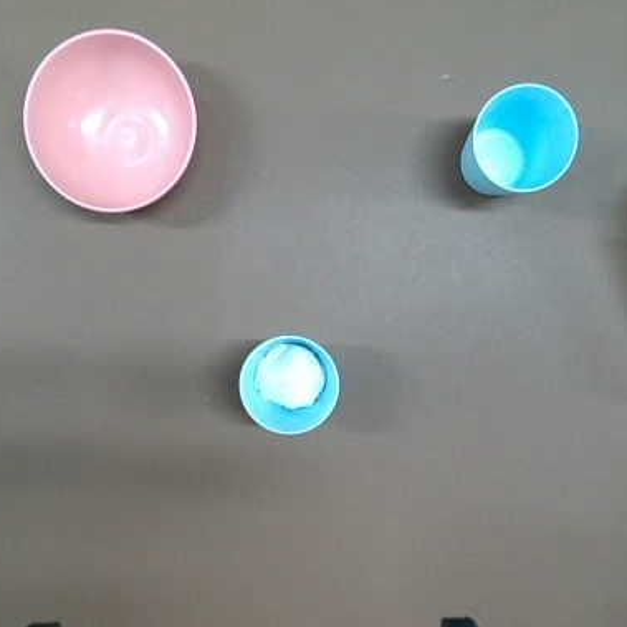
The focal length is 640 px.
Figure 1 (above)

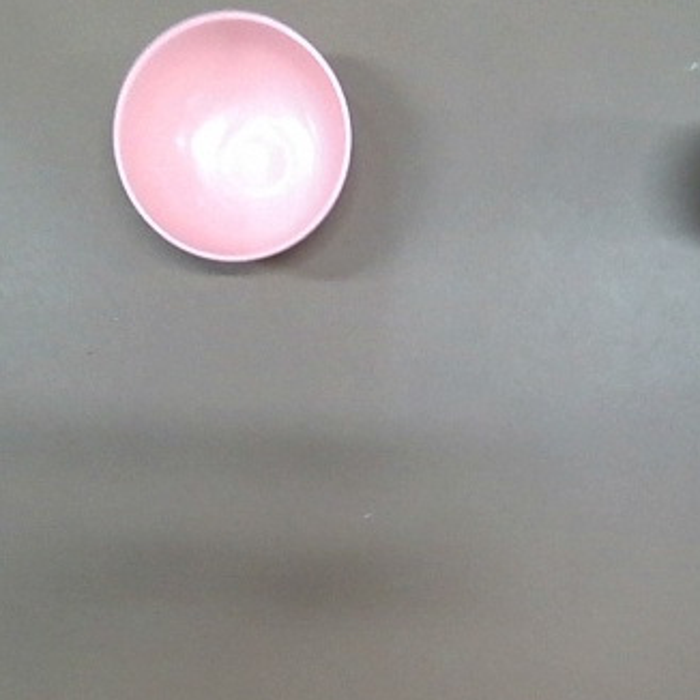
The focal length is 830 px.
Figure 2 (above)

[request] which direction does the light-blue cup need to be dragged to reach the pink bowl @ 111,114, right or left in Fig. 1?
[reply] left
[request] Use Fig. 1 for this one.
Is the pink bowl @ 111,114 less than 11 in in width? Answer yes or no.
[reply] yes
